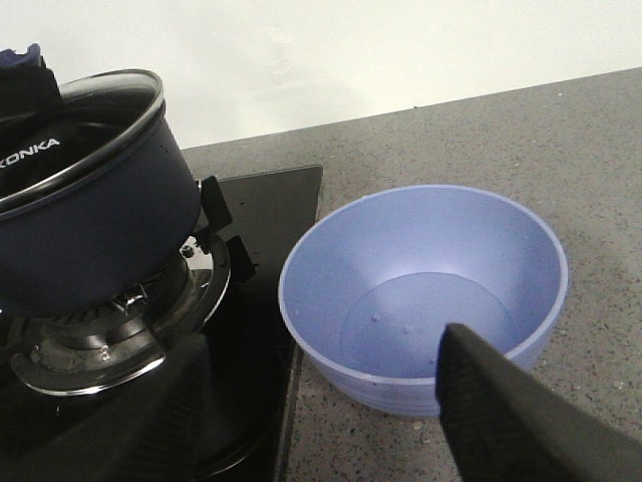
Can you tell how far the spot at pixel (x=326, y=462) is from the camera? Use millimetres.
263 millimetres

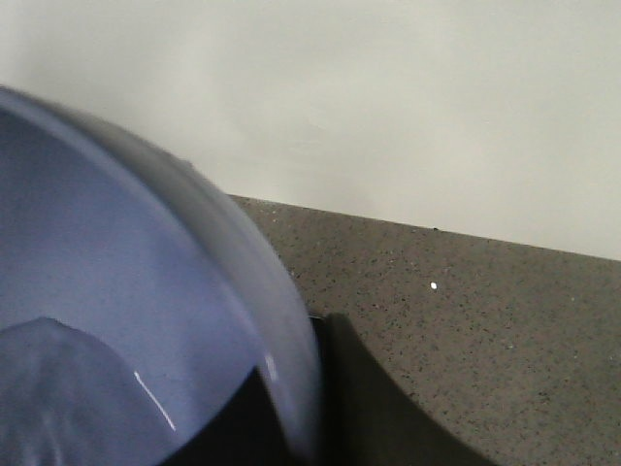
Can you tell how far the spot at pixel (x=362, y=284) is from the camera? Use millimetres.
407 millimetres

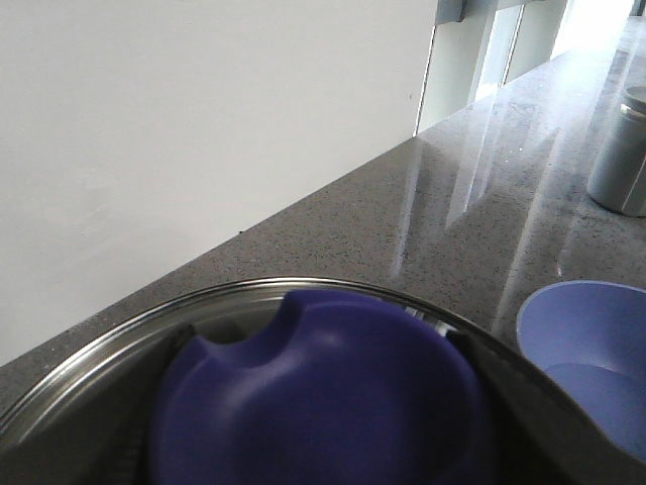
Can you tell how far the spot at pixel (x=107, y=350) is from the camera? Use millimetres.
163 millimetres

